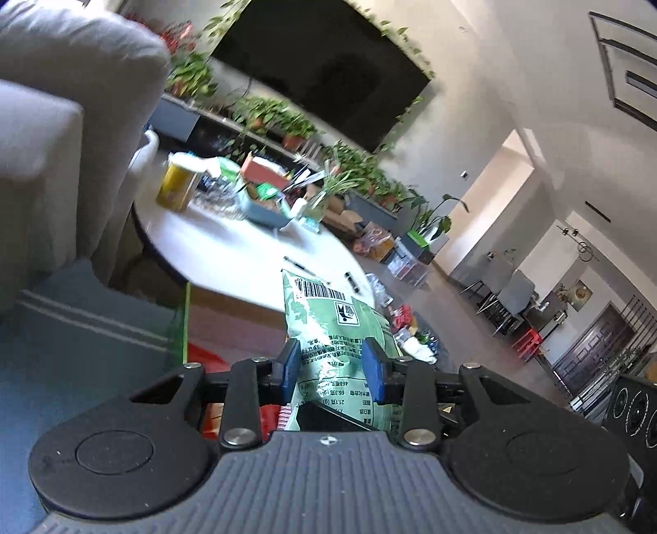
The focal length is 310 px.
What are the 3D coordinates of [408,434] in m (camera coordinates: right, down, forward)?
(0.018, 0.036, 0.061)

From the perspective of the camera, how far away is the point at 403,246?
272.4 centimetres

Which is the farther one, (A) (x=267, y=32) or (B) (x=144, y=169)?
(A) (x=267, y=32)

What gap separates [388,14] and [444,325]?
105.89 inches

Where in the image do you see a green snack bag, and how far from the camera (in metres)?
(329, 341), 0.153 metres

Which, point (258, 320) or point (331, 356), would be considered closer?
point (331, 356)

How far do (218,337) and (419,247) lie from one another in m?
2.52

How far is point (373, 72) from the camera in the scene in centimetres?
200.9

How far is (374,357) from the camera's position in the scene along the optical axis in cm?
12.4

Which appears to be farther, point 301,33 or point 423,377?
point 301,33

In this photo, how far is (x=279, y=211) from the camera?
86.4 cm

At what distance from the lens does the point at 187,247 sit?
1.829 feet

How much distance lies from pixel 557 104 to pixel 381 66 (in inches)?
73.19

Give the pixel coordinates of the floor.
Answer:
(457, 320)

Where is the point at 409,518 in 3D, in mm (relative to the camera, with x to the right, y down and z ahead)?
(14, 44, 41)

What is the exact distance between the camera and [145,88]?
20.2 centimetres

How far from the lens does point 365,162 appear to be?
8.238ft

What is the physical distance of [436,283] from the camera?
12.144 feet

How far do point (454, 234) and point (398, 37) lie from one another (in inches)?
114.50
